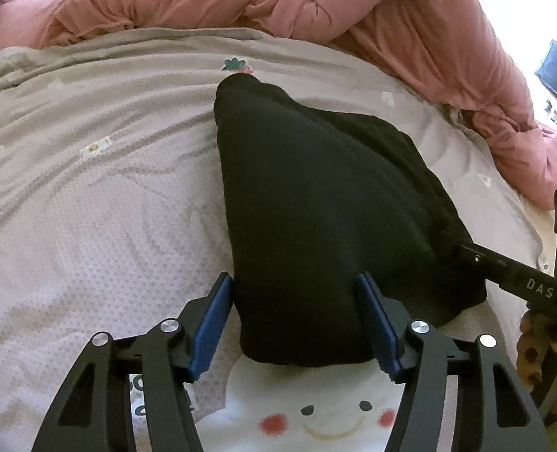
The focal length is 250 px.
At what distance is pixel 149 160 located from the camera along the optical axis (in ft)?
0.625

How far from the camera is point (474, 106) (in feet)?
1.322

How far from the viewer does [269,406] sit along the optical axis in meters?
0.101

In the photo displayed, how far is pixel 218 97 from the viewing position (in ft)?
0.670

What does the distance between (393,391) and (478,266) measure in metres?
0.099

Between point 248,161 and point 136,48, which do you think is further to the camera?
point 136,48

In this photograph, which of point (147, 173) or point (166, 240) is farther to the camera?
point (147, 173)

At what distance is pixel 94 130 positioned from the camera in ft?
0.634

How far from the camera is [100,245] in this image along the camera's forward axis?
13.6 centimetres

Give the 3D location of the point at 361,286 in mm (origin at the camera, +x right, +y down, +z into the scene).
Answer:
(34, 25, 97)

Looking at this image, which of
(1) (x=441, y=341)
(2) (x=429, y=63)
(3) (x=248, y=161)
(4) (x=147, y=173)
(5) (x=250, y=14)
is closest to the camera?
(1) (x=441, y=341)

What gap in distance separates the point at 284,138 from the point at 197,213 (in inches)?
3.19

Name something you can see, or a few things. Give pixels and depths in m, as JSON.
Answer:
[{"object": "pink quilt", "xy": [293, 6], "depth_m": 0.325}, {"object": "mauve sheet", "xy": [91, 223], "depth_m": 0.143}, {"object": "black folded garment", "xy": [317, 211], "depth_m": 0.112}]

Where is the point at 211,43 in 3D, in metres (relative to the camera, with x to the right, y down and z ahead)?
(-0.124, -0.318, 0.339)

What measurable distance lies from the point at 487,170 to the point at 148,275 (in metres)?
0.579

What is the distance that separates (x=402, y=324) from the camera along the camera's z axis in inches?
2.91

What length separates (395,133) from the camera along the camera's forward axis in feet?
0.680

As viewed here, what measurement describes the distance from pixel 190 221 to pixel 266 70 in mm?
299
